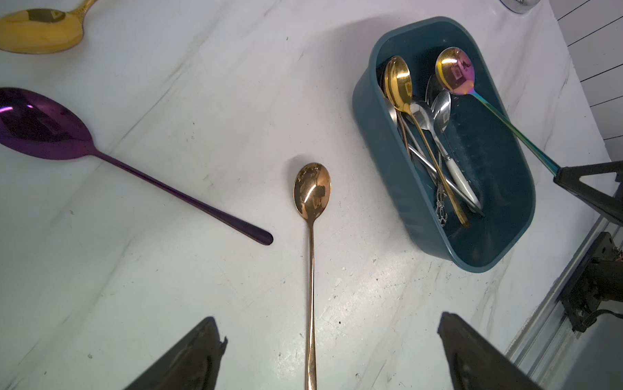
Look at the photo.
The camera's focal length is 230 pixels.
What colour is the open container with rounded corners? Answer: Dark teal blue
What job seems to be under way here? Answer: Sorting spoons into a box
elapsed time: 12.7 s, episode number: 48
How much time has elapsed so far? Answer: 12.7 s
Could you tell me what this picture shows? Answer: Several metallic spoons lie on a white marbled surface beside a dark teal box of cutlery, with a multicoloured spoon held over the box by a dark gripper.
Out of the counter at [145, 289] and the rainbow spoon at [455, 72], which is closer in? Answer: counter
